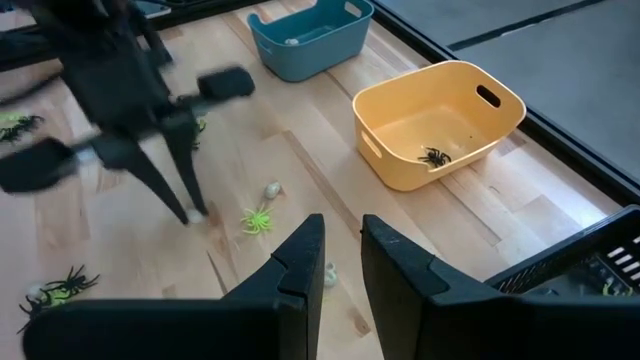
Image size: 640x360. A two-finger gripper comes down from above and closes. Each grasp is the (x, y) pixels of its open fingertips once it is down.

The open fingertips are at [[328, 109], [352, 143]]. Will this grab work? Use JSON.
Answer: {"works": false, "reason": "finger_hits_object"}

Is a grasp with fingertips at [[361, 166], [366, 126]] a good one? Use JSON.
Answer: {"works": false, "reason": "off_balance"}

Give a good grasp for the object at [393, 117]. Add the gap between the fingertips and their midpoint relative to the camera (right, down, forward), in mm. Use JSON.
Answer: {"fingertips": [[337, 146], [390, 144]], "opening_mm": 51, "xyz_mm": [45, -30, 314]}

